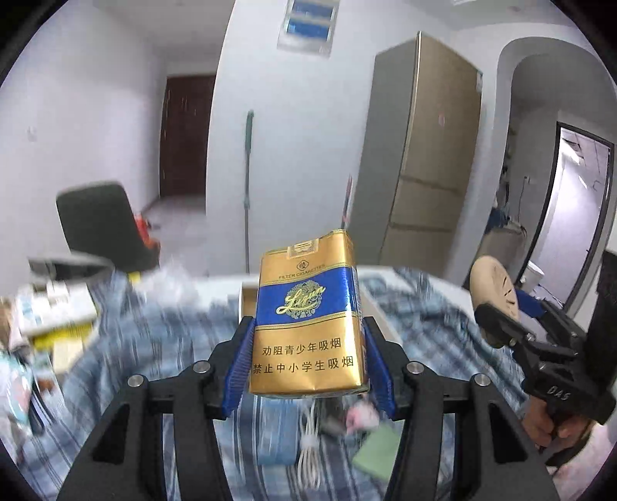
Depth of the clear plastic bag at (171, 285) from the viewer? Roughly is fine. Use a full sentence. The distance from the camera to the clear plastic bag at (171, 285) is 37 cm.
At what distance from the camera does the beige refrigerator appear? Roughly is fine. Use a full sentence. By my estimate, the beige refrigerator is 97 cm from the camera.
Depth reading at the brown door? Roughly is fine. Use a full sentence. The brown door lies at roughly 281 cm from the camera.
